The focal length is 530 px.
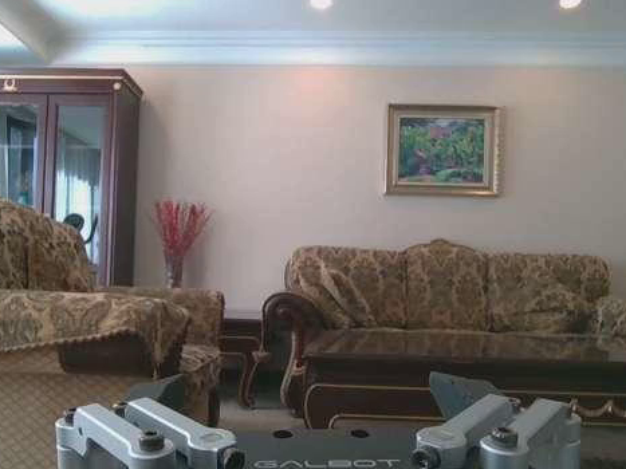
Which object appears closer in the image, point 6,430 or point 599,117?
point 6,430

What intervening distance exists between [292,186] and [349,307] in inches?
45.42

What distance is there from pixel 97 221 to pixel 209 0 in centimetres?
157.2

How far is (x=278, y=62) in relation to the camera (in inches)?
149.59

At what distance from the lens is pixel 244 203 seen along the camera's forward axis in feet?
12.136

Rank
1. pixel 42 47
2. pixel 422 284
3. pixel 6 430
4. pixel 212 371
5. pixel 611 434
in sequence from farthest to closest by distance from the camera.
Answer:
pixel 42 47 > pixel 422 284 > pixel 611 434 > pixel 212 371 > pixel 6 430

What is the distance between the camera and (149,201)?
369.3 cm

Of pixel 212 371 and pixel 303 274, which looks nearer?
pixel 212 371

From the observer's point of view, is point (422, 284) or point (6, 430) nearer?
point (6, 430)

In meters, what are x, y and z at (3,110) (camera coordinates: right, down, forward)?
(-2.021, -0.810, 3.361)

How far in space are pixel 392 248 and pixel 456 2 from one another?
5.251 ft

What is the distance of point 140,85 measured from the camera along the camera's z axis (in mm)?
3777

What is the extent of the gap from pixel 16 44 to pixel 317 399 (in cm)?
326.5

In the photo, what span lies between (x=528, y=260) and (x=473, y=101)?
1182 mm

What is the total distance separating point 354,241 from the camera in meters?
3.680

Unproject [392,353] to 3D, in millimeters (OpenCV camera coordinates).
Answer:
(240, 365, 1617)

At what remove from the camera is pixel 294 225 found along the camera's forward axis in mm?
3687

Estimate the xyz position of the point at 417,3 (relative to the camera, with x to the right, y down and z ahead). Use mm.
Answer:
(646, -1439, 3409)

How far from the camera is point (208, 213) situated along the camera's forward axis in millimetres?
3689

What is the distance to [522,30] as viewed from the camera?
3.745 m

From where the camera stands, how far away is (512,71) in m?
3.807

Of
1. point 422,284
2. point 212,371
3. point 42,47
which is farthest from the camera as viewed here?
point 42,47

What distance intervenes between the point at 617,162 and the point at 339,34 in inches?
82.54
